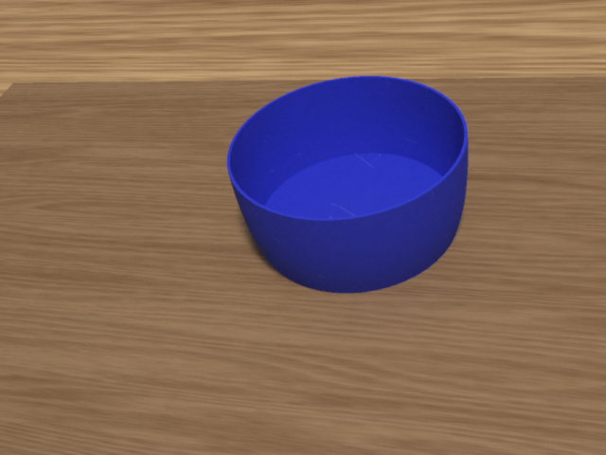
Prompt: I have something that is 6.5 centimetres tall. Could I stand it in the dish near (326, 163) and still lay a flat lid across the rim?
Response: No.

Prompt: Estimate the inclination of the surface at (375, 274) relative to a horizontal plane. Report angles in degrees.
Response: Roughly 80 deg.

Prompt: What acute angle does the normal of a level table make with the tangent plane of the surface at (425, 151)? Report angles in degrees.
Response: Roughly 10 deg.

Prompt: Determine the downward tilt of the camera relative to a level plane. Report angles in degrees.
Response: Roughly 41 deg.

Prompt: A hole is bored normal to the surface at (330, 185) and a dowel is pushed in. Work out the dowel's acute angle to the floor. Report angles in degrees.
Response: Roughly 90 deg.

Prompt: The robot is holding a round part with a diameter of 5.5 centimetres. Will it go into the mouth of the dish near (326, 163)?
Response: Yes.

